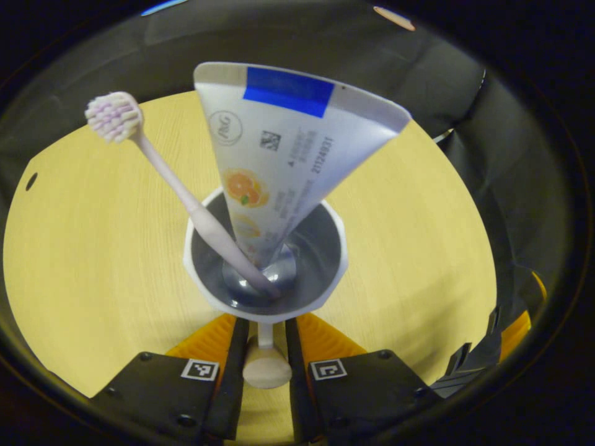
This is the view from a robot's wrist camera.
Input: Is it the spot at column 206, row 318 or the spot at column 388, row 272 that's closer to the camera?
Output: the spot at column 206, row 318
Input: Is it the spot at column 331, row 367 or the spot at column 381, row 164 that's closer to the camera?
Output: the spot at column 331, row 367
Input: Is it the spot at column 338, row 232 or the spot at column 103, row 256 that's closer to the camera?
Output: the spot at column 338, row 232
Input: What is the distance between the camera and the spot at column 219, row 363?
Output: 66 mm
